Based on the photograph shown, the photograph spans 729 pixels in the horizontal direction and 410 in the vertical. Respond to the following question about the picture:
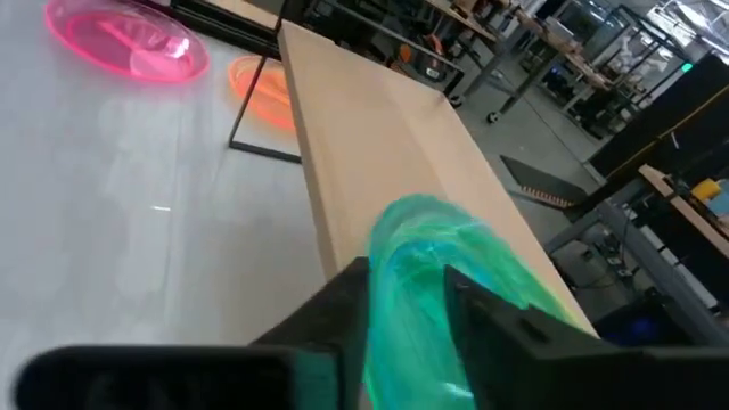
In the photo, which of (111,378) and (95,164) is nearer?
(111,378)

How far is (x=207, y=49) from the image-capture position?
0.49m

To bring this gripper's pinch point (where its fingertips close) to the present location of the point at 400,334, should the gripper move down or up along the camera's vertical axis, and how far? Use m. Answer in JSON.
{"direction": "down", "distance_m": 0.033}

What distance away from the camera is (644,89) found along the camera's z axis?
411.3 cm

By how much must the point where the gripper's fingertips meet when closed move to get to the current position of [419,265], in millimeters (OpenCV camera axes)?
(15, 10, 69)

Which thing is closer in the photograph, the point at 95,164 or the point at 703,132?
the point at 95,164

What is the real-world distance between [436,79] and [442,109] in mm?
2053

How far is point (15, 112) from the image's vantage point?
29.1cm

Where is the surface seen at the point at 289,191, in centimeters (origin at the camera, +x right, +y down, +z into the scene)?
(-8.2, -1.6, 39.8)

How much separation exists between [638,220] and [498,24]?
7.012 feet

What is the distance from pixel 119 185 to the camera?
11.71 inches

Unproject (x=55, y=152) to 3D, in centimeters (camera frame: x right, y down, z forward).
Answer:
(-24.5, -4.3, 28.8)

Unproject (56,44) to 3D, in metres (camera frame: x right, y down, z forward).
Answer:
(-0.304, -0.159, 0.358)

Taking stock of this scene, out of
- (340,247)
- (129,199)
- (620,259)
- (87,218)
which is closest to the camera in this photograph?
(340,247)

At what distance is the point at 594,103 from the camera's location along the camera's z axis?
486.7cm

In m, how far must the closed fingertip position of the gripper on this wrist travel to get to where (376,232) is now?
0.08

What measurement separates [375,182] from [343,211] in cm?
4.1

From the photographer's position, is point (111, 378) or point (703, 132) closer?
point (111, 378)

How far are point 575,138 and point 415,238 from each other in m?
5.44

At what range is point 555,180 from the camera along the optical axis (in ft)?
12.15

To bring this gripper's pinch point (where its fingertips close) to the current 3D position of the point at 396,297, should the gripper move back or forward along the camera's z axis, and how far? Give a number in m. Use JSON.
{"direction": "forward", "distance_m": 0.052}

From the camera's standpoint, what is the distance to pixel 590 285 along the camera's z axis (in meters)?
2.44

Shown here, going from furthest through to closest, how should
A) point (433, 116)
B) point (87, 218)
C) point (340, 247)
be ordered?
point (433, 116) → point (87, 218) → point (340, 247)

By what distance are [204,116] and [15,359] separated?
0.896 ft

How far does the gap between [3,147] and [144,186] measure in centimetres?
9.3

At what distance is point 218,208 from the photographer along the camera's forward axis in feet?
1.10

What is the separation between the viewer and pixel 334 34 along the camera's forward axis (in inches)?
103.67
